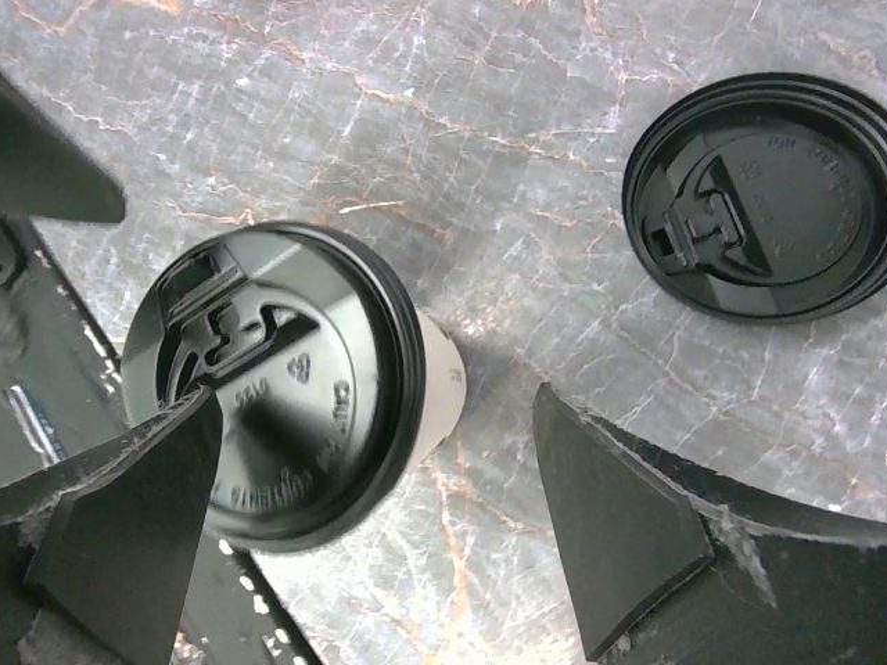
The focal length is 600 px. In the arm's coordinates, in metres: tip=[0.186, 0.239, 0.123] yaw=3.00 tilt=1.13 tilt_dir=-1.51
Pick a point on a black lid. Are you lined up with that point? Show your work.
Black lid: pixel (775, 187)
Going straight down, the gripper lands at: (376, 401)
Gap right in the picture ≈ 0.113 m
Gap up in the picture ≈ 0.082 m
Picture right, in the arm's axes = (cos(yaw), sin(yaw)) = (cos(3.00), sin(3.00)) = (-0.990, 0.141)
Picture up, in the arm's axes = (-sin(yaw), cos(yaw)) = (-0.141, -0.990)
Move = gap right × picture right + gap up × picture up = 0.113 × (-0.990, 0.141) + 0.082 × (-0.141, -0.990) = (-0.123, -0.065) m
Goal = tip + move = (0.186, 0.239) + (-0.123, -0.065) = (0.063, 0.174) m
Distance to move = √((-0.123)² + (-0.065)²) = 0.139 m
Lined up (within 0.02 m)? 0.139 ≥ 0.02, so no
